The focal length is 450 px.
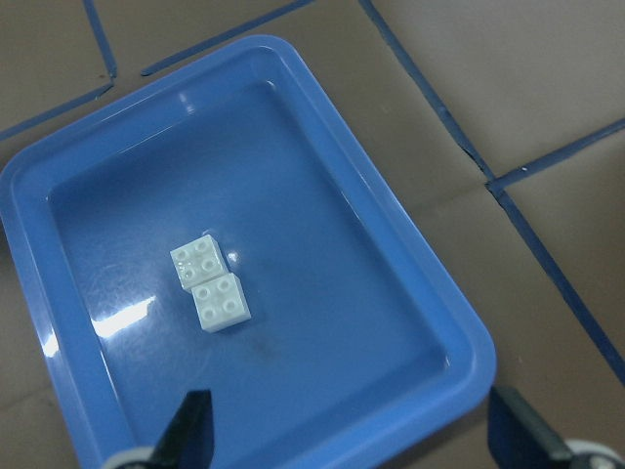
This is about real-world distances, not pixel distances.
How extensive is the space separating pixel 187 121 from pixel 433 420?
0.999 feet

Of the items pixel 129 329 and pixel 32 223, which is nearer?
pixel 129 329

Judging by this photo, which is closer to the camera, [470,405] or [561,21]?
[470,405]

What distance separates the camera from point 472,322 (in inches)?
11.14

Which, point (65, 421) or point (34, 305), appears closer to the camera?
point (65, 421)

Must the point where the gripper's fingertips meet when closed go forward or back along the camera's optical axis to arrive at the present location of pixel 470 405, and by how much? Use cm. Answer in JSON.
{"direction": "forward", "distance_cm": 10.9}

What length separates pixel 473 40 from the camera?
1.292 feet

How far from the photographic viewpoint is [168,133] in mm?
394

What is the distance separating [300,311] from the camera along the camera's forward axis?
33.0 centimetres

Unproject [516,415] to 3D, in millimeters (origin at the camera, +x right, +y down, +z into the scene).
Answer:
(56, 50, 125)

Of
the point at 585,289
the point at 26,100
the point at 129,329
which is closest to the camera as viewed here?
the point at 585,289

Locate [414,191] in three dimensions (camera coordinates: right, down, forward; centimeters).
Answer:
(7.8, -3.3, 35.3)

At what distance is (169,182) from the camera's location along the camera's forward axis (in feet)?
1.240

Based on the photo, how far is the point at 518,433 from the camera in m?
0.124

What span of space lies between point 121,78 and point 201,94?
9.2 centimetres

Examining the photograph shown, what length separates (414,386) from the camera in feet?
1.000

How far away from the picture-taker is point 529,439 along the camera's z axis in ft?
0.384

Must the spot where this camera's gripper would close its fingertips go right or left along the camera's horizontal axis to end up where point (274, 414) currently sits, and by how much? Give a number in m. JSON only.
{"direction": "left", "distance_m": 0.039}

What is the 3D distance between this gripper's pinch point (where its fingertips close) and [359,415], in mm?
157

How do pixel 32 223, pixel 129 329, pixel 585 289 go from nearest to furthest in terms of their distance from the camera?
pixel 585 289, pixel 129 329, pixel 32 223

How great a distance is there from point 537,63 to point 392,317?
24.7cm

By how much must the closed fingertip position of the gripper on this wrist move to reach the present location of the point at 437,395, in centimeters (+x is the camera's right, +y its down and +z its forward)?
(6.4, 4.2, 12.1)

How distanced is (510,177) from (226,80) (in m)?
0.247

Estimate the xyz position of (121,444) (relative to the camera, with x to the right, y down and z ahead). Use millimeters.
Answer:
(-131, 143, 308)

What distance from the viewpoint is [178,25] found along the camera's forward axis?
1.435 feet

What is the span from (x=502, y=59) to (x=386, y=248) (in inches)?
7.83

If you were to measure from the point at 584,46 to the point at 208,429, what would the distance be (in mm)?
415
